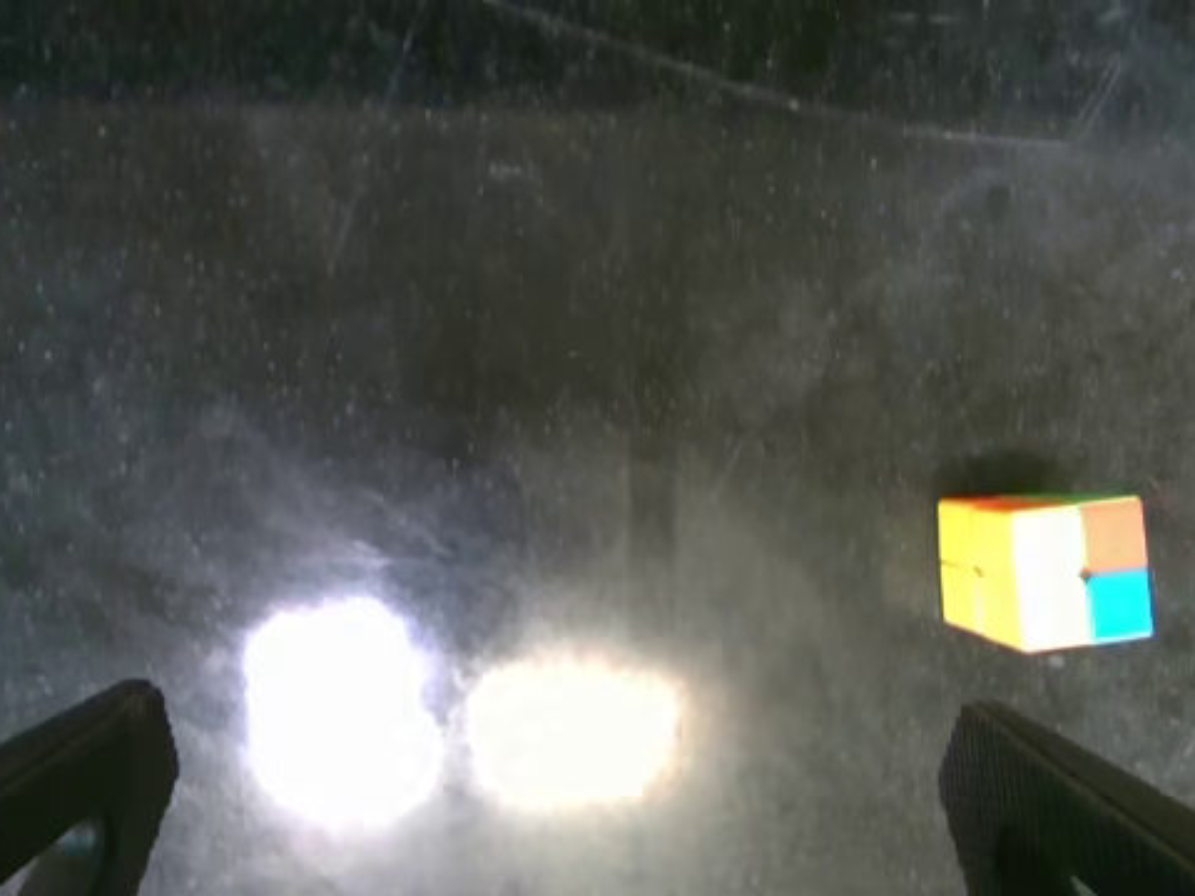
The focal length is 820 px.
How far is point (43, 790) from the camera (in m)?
0.074
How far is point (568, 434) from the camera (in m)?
0.321
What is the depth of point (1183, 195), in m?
0.349
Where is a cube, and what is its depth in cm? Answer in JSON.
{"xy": [1041, 551], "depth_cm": 28.8}
